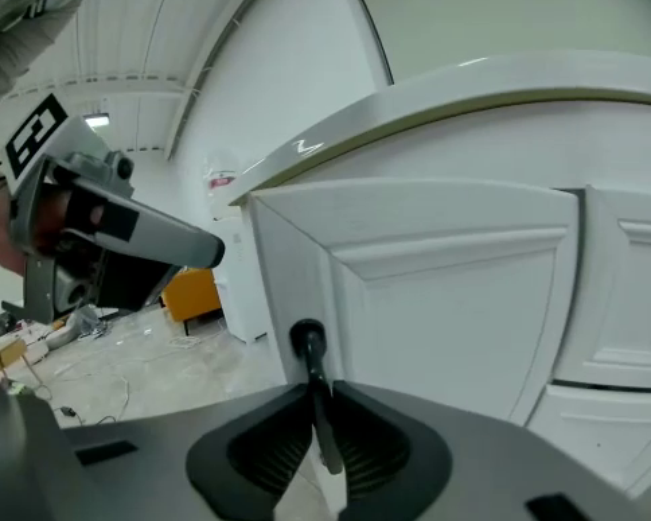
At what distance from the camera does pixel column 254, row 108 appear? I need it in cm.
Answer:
About 121.8 cm.
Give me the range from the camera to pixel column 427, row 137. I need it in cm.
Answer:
Pixel column 427, row 137 sits about 21.0 cm away.
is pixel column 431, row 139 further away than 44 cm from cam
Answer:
No
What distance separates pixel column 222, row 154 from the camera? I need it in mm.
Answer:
Pixel column 222, row 154 sits about 1259 mm away.
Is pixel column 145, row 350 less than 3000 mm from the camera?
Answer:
Yes
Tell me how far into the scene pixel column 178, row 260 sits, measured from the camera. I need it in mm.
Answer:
Around 114 mm.
